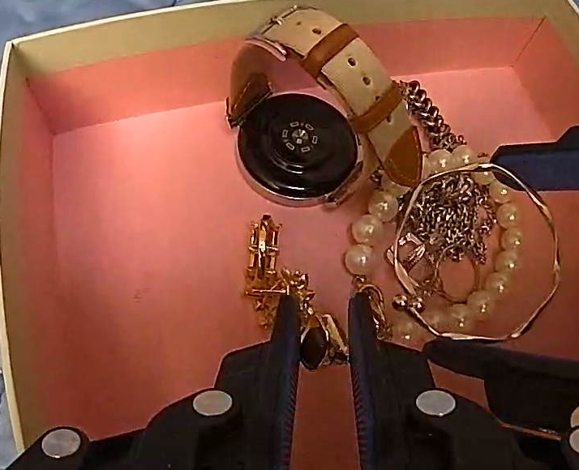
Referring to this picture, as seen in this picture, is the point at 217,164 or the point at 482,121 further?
the point at 482,121

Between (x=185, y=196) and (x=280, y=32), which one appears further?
(x=185, y=196)

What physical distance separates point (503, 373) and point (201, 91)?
12.8 cm

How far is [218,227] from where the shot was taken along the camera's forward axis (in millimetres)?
156

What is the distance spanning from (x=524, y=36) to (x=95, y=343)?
196mm

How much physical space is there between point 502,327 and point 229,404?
109 mm

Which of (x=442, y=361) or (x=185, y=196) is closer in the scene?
(x=442, y=361)

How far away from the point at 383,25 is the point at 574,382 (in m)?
0.125

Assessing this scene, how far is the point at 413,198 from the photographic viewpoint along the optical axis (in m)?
0.159

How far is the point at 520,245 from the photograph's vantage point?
0.535 ft

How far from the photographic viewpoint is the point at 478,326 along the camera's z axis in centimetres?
15.3

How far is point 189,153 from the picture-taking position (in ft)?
0.537

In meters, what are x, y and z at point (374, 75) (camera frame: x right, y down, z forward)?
(0.021, -0.040, 0.119)

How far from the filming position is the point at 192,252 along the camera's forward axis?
153 mm

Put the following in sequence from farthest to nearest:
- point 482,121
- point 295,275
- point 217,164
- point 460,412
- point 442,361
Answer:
point 482,121 → point 217,164 → point 295,275 → point 442,361 → point 460,412

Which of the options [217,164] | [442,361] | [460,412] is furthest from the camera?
[217,164]

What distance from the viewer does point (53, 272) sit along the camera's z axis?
13.6 centimetres

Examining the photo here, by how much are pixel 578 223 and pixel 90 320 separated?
0.177 metres

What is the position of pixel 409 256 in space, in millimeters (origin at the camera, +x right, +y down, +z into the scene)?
(38, 7, 158)

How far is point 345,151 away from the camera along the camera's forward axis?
0.524 feet

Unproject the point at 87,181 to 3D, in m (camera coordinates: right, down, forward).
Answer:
(-0.068, -0.016, 0.156)

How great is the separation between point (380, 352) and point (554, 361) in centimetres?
3.8

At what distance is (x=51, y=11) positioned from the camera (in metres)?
0.174
